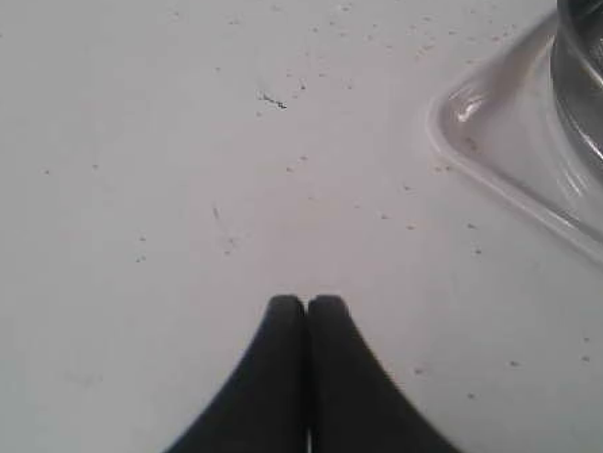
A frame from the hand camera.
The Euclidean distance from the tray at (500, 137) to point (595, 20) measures 91 mm.
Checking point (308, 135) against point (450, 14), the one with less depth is point (308, 135).
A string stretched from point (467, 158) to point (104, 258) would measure 157 mm.
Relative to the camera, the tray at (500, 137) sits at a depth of 295 mm.
